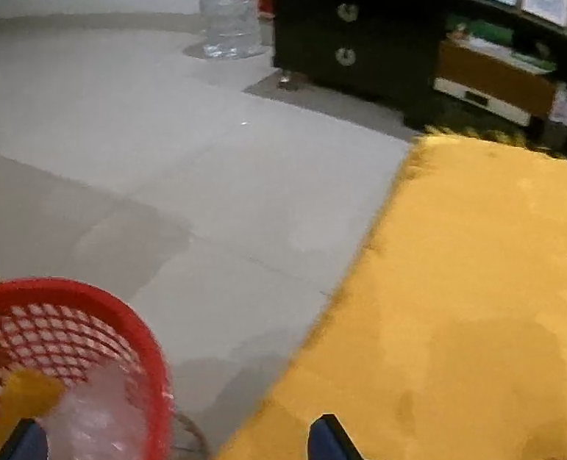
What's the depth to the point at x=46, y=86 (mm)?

1590 mm

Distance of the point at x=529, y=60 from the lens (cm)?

108 cm

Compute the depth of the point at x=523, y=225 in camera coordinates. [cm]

35 cm

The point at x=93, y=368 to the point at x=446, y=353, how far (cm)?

23 cm

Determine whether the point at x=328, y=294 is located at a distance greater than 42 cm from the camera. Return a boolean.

true

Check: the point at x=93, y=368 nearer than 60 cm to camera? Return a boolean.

true

